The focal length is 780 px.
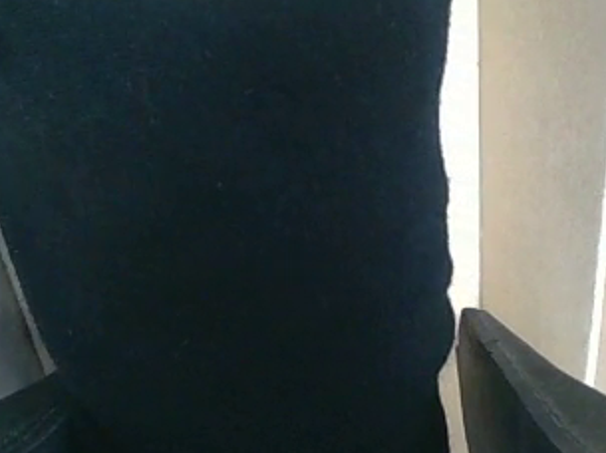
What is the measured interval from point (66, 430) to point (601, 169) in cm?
11.4

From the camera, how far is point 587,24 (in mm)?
147

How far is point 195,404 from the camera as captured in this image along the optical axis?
0.091 m

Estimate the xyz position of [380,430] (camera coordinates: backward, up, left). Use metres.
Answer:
(-0.100, -0.026, -0.010)

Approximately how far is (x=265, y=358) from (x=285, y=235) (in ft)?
0.050

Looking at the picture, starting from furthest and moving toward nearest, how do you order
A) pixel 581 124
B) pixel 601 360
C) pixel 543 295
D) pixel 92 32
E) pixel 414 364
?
1. pixel 601 360
2. pixel 543 295
3. pixel 581 124
4. pixel 414 364
5. pixel 92 32

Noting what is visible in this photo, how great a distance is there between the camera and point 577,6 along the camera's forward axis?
148 mm

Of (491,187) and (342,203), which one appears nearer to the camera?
(342,203)

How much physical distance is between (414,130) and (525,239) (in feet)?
0.353

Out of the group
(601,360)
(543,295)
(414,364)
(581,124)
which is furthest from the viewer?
(601,360)

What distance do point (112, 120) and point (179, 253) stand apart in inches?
0.61

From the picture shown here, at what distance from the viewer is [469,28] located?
0.180m

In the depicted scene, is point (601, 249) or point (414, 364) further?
point (601, 249)

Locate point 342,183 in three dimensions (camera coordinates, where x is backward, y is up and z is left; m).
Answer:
(-0.085, 0.005, -0.004)

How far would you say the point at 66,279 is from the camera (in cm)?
8.7

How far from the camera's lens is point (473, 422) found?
0.408ft

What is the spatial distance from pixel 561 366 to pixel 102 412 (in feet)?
0.425

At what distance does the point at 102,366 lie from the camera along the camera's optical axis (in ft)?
0.296

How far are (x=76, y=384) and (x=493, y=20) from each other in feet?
0.406

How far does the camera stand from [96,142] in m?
0.080

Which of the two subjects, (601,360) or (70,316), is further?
(601,360)

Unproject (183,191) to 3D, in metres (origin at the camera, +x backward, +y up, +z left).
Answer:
(-0.082, 0.004, 0.012)

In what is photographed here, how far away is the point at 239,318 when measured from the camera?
88 millimetres
